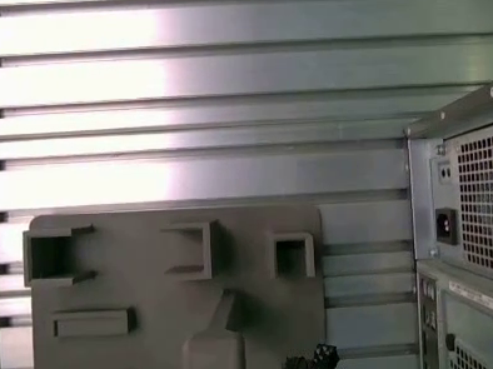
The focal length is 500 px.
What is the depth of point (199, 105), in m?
0.382
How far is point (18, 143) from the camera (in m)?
0.378
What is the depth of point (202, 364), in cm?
23.1
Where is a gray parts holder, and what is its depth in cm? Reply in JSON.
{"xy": [169, 315], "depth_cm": 36.8}
